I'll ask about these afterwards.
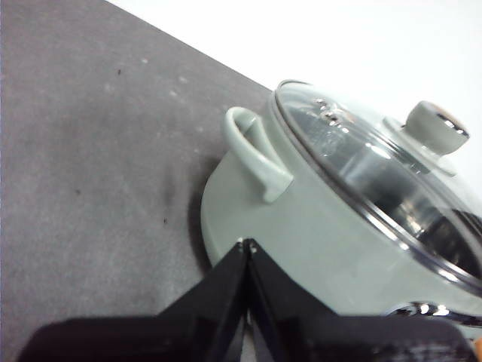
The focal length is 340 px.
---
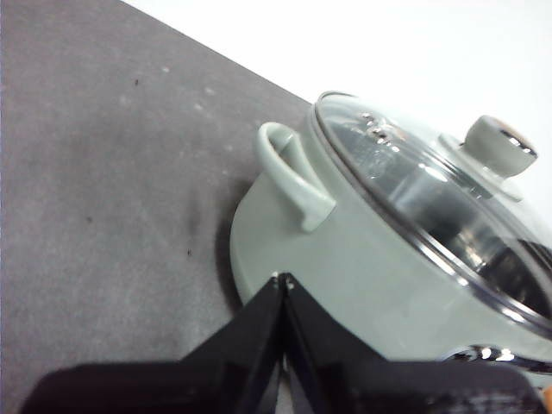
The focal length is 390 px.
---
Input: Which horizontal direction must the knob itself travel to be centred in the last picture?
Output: left
